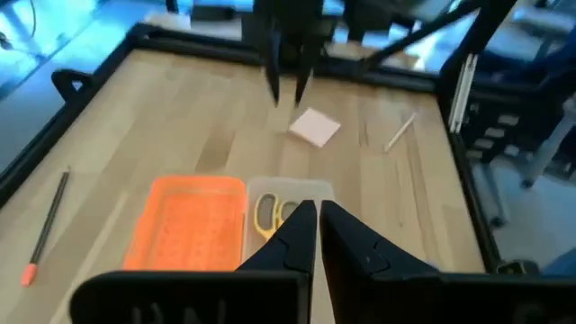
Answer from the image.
Which side of the orange lid at (186, 238) would I tap, right or left as seen in the image, to move it farther from the scissors at (273, 211)?
right

To make space for a caption beside the scissors at (273, 211), away from the orange lid at (186, 238), should the image be padded on the right or left edge?
right

